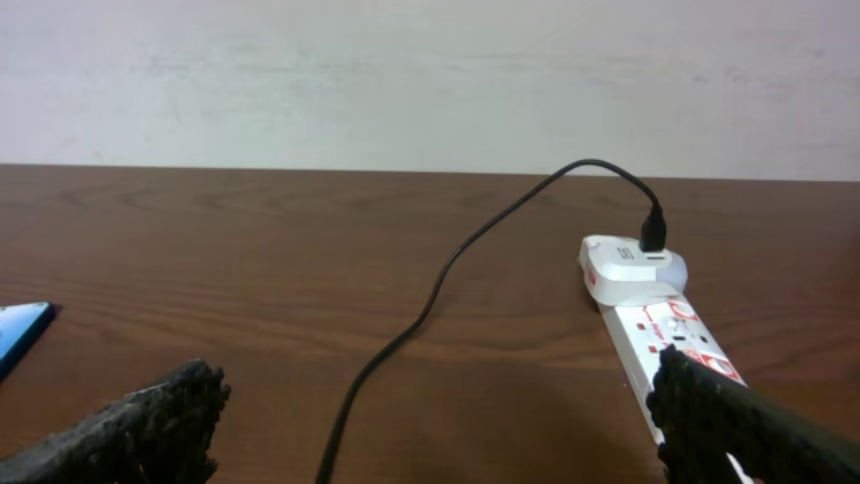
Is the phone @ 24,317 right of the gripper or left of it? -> For alignment with the phone @ 24,317, the direction of travel is left.
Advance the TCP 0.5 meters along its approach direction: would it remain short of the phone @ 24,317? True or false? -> False
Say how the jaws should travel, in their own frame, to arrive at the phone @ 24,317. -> In the end effector's own frame, reaching the phone @ 24,317 takes a move of 0.331 meters left, 0.134 meters down and 0.222 meters forward.
